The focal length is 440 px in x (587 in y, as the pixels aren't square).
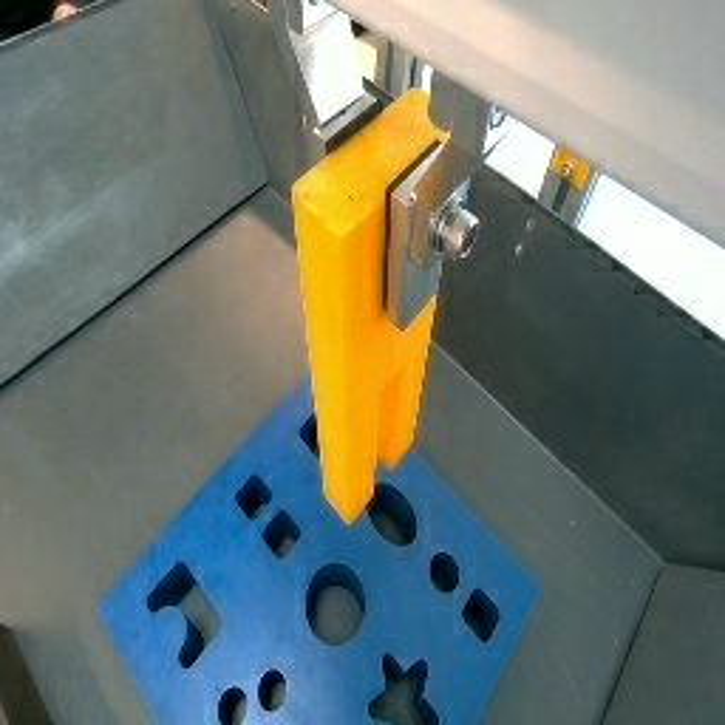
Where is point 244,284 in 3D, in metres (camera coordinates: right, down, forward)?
(-0.125, -0.067, 0.506)

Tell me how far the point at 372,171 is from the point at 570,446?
36.5 cm

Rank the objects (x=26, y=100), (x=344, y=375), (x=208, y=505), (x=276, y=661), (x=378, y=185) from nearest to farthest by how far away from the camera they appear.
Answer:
(x=378, y=185)
(x=344, y=375)
(x=276, y=661)
(x=208, y=505)
(x=26, y=100)

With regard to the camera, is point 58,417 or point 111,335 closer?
point 58,417

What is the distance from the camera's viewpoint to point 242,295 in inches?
19.65

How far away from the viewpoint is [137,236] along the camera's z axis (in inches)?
19.37

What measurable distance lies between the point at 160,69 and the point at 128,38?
35mm

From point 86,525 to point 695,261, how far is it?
1.758 feet

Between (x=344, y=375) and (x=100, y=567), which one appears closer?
(x=344, y=375)

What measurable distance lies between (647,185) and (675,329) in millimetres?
317

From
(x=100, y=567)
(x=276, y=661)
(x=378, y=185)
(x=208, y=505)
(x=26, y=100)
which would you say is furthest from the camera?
(x=26, y=100)

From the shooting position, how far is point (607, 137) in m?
0.064

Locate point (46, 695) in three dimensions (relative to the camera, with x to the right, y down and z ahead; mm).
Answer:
(-228, 185, 324)

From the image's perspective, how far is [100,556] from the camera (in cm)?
36.9

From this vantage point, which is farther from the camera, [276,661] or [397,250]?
[276,661]

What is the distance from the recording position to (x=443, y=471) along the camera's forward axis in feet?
1.366

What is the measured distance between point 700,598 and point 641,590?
0.138ft

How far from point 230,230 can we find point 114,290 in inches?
5.56

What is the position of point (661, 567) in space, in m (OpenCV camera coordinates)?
(0.270, 0.136, 0.385)

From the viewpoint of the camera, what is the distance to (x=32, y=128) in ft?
1.403

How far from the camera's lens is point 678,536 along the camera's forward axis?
37.1 cm

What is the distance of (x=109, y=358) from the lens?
45.6 centimetres

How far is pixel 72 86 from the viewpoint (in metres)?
0.442
